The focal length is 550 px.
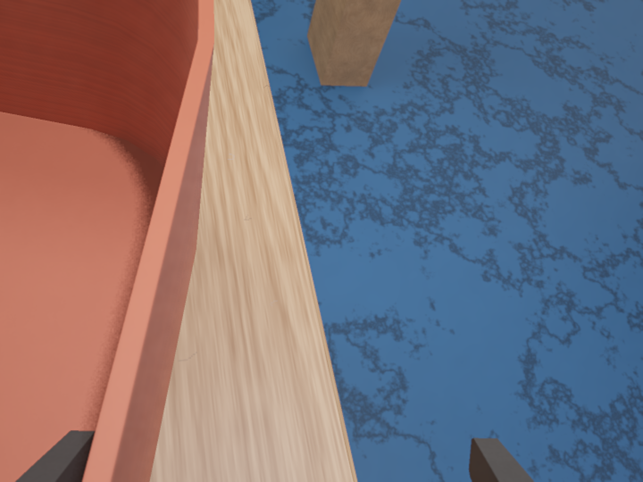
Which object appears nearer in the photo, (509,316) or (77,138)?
(77,138)

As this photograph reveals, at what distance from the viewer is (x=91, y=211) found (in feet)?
0.598

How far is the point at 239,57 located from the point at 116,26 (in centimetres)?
8.7

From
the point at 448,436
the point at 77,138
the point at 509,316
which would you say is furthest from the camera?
the point at 509,316

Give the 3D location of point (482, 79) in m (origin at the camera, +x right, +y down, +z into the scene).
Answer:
(0.524, -0.524, 1.785)

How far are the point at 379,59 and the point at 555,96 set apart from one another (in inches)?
24.34

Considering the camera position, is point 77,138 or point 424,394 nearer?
point 77,138

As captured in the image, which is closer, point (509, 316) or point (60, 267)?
point (60, 267)

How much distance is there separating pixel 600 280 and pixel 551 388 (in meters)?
0.376

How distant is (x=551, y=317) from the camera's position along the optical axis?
1.354m

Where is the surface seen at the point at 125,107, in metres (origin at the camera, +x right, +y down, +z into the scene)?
(-0.067, -0.045, 0.186)

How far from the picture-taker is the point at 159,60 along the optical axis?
6.26 inches

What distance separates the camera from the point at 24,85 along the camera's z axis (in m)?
0.183

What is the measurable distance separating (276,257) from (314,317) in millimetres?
26

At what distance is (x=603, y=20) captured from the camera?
216.2 centimetres

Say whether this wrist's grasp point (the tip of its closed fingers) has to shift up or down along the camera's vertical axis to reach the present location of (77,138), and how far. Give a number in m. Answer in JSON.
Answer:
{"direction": "up", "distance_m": 0.084}

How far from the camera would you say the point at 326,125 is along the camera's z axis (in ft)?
4.966

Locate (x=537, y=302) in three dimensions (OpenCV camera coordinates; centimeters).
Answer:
(53.7, 15.2, 136.8)

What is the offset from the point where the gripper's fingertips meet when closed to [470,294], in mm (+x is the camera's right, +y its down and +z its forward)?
(369, 82, 1209)

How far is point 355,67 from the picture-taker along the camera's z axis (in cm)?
155.5

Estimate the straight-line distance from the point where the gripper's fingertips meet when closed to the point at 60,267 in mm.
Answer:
95

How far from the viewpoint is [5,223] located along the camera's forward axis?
17.3cm

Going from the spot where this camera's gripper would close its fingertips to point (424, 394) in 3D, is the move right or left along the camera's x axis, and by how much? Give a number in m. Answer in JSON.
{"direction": "right", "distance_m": 0.228}

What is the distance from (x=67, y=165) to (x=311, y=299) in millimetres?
96

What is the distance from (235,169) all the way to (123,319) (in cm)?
7.2

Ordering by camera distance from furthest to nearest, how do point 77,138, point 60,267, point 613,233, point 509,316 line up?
point 613,233
point 509,316
point 77,138
point 60,267

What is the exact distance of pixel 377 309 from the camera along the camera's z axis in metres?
1.251
